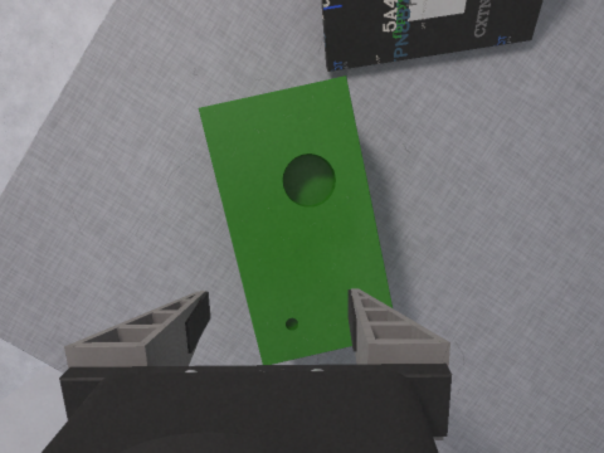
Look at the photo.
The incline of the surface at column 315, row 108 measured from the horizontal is 0°.
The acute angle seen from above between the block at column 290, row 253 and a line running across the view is 77°.
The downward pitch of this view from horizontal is 83°.
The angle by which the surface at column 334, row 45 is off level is 39°.
